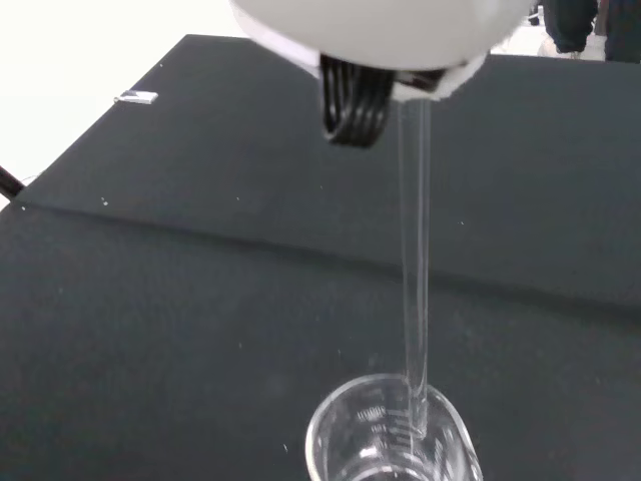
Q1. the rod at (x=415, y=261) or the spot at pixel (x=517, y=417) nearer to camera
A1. The spot at pixel (x=517, y=417)

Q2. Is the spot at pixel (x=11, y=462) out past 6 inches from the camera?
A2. Yes

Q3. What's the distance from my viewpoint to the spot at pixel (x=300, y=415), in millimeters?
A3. 376 millimeters

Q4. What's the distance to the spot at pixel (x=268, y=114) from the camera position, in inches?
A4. 24.6 inches

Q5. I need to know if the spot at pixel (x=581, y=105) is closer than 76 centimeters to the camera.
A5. Yes

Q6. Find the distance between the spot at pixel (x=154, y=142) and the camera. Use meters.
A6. 0.605 meters

